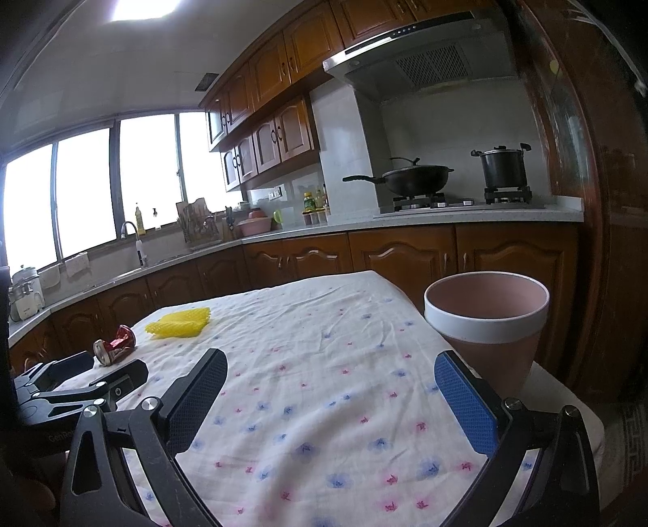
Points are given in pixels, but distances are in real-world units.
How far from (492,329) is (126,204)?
2349 millimetres

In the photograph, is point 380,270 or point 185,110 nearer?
point 380,270

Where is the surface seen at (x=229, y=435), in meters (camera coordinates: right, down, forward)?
(-0.088, 0.139, 0.176)

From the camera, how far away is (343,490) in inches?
4.58

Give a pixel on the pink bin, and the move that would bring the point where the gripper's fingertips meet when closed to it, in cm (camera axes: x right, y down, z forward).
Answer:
(486, 320), offset (17.6, 1.1, 10.8)

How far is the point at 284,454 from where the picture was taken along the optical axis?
0.498ft

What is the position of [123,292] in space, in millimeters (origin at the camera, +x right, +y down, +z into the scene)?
(-1162, 78, 1054)

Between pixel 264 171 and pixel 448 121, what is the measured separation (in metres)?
1.30

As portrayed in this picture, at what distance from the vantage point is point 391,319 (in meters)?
0.35

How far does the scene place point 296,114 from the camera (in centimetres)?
132.2

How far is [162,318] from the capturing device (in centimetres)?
46.7

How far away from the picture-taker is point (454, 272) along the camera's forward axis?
0.79m

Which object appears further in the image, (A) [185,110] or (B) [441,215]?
(A) [185,110]

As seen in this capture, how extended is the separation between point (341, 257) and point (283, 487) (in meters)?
1.01

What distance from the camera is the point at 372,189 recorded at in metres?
1.23

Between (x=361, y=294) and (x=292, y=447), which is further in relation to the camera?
(x=361, y=294)

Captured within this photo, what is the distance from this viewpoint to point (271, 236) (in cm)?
140.0

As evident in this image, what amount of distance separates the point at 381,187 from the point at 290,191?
96.6 centimetres
